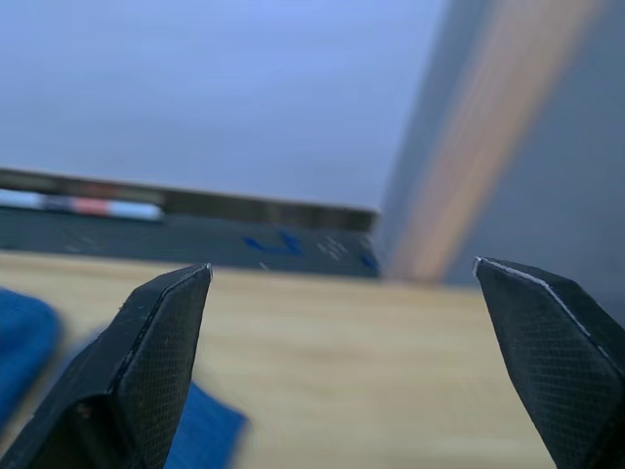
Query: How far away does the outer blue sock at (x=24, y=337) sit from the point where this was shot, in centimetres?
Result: 20.1 cm, roughly.
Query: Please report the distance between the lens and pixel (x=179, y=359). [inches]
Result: I'd estimate 3.1 in.
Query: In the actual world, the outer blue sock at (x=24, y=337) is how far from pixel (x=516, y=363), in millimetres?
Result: Roughly 233 mm.
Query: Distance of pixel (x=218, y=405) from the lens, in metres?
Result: I'd say 0.190 m.
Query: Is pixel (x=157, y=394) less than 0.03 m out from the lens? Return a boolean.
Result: false
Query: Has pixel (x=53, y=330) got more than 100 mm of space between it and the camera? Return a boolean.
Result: true
